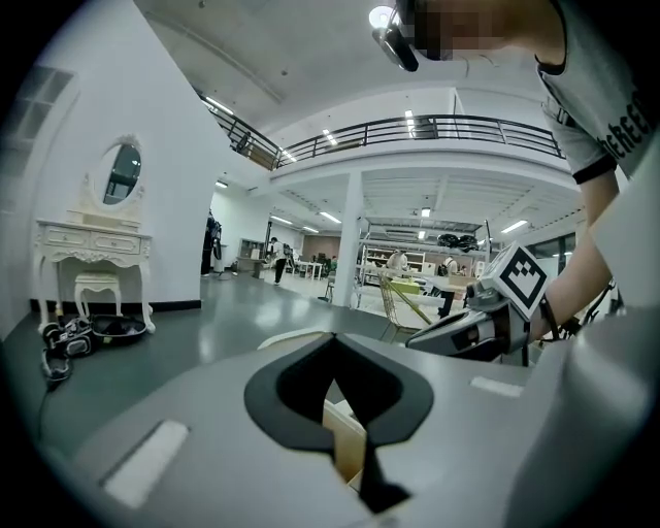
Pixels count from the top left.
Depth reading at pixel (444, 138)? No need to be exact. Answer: Roughly 1.9 m.
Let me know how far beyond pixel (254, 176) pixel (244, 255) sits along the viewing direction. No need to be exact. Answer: Roughly 1.1 m.
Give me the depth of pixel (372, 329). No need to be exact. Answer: Roughly 1.8 m.
